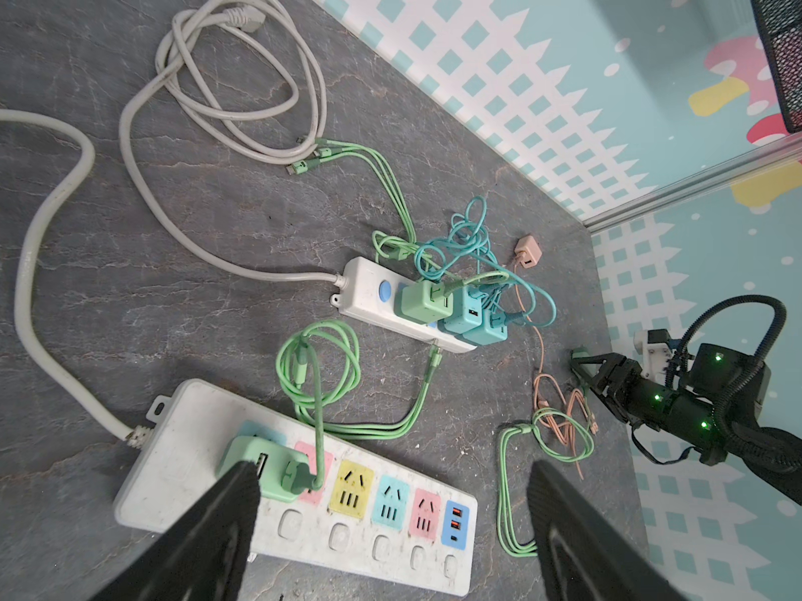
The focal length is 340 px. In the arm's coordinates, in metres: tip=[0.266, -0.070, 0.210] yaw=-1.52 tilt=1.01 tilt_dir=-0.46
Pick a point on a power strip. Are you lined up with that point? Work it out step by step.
Power strip: at (356, 529)
Where the gripper would land if it went straight down: (234, 455)
Gap right in the picture: about 0.103 m
Gap up in the picture: about -0.054 m
Picture right, in the arm's axes = (cos(yaw), sin(yaw)) = (cos(-1.52), sin(-1.52)) = (0.051, -0.999)
Picture up, in the arm's axes = (-sin(yaw), cos(yaw)) = (0.999, 0.051)
Move = gap right * picture right + gap up * picture up = 0.103 * (0.051, -0.999) + (-0.054) * (0.999, 0.051) = (-0.049, -0.106) m
New position = tip + move = (0.266, -0.070) + (-0.049, -0.106) = (0.217, -0.176) m
Distance to move = sqrt((-0.049)^2 + (-0.106)^2) = 0.117 m
Lined up (within 0.02 m)? 0.117 >= 0.02, so no
